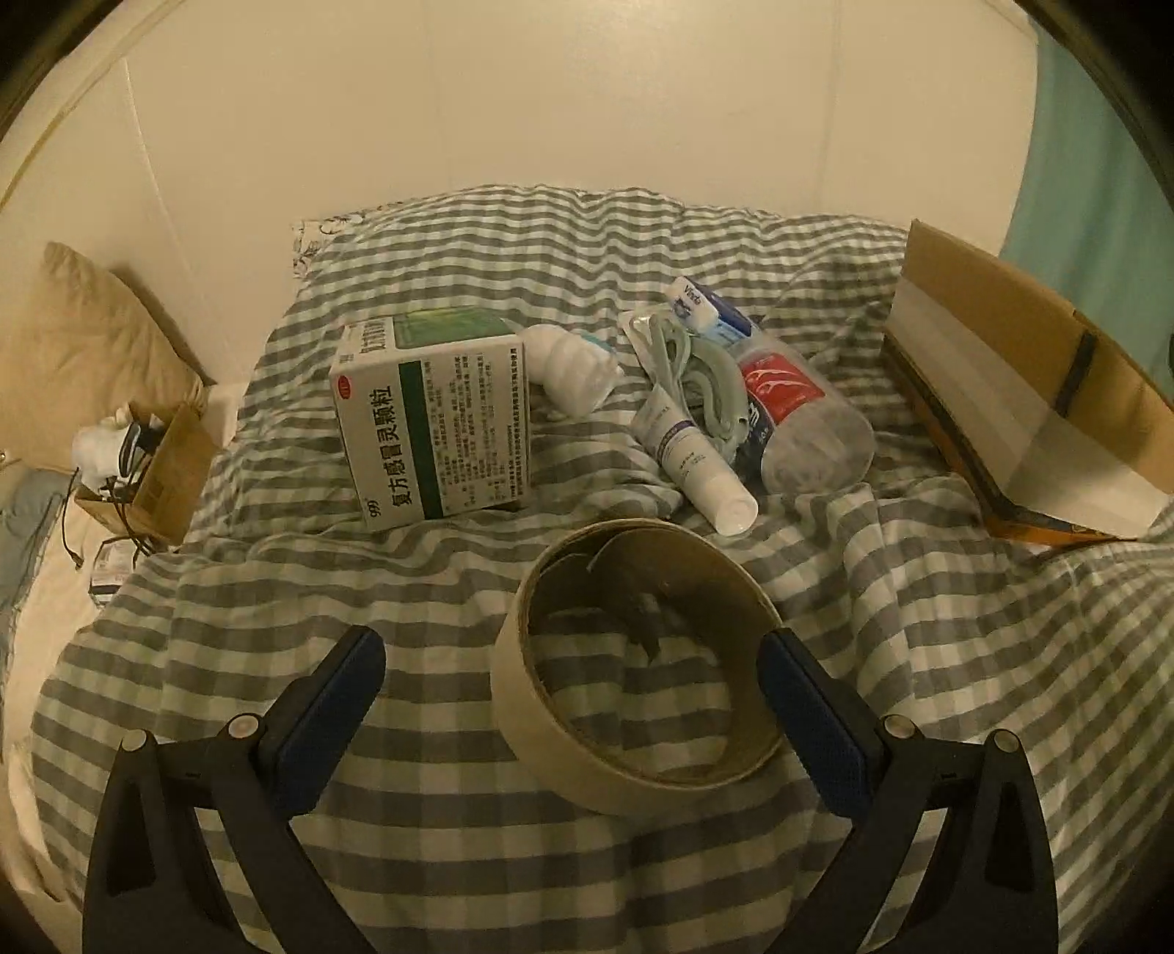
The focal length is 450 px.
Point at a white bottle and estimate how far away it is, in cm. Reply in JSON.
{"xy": [576, 368], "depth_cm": 23.3}
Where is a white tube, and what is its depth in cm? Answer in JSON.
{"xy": [693, 458], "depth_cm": 18.5}
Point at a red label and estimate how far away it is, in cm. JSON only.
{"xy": [783, 384], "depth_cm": 18.4}
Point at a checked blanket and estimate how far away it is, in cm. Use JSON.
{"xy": [440, 828], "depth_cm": 8.5}
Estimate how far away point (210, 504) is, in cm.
23.7
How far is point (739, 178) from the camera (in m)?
0.345
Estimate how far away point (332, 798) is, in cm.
8.6
